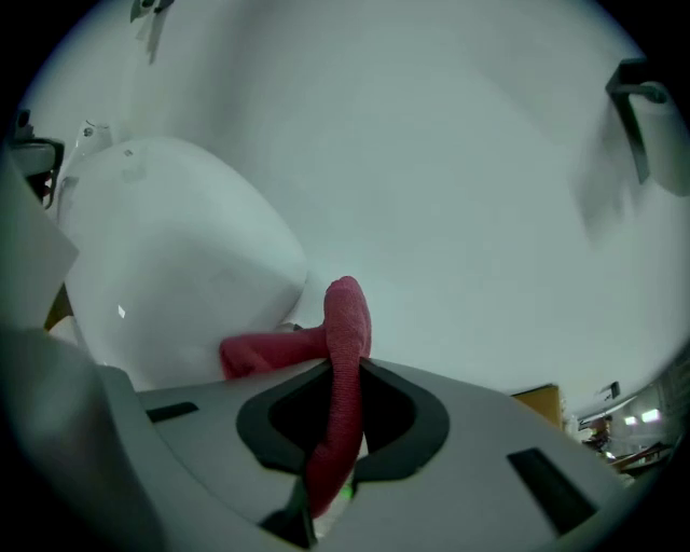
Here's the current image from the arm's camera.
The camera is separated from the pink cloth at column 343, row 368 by 90 millimetres.
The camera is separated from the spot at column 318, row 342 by 108 millimetres.
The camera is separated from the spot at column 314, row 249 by 338 millimetres.
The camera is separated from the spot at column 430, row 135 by 149 millimetres.
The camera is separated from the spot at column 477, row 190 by 165 millimetres.
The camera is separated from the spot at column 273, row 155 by 236 millimetres.
